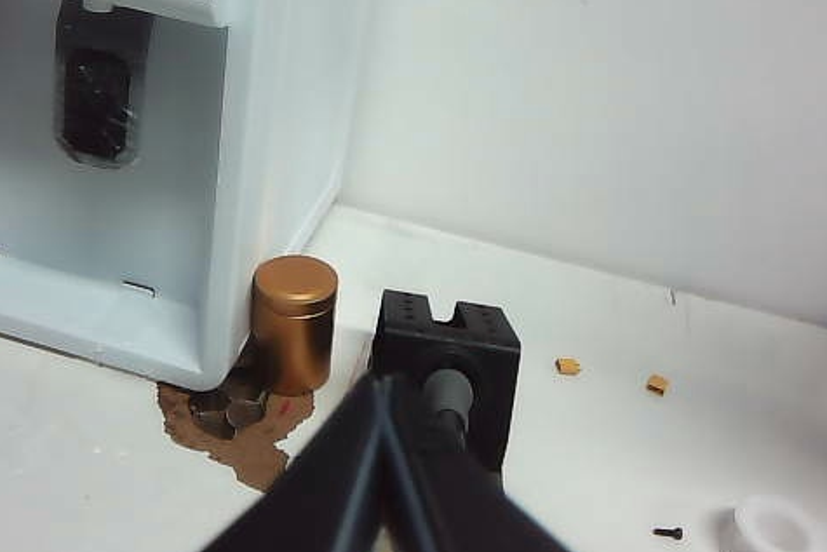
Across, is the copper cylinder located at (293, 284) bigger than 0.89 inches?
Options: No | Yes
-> Yes
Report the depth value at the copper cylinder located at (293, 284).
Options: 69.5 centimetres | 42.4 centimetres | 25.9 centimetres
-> 42.4 centimetres
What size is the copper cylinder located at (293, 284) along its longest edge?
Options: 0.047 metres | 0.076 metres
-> 0.076 metres
